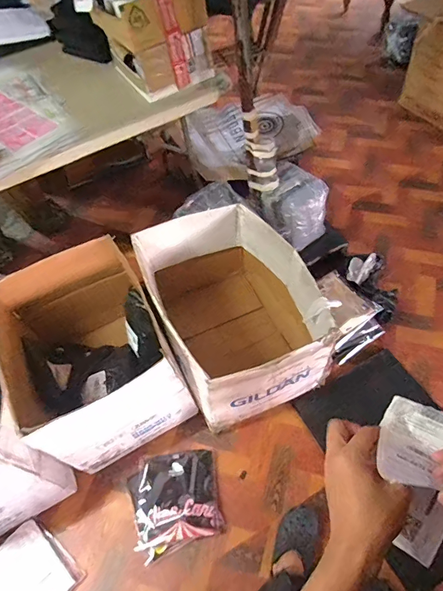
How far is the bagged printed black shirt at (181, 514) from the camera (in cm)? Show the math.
Edges: (154, 456), (169, 552)
True span ≈ 30.5 cm
Apparent span = √((169 − 154)² + (552 − 456)²) = 97 px
Focal length ≈ 400 px
Depth = focal length × true span ÷ apparent span = 400 × 30.5 ÷ 97 = 125.8 cm
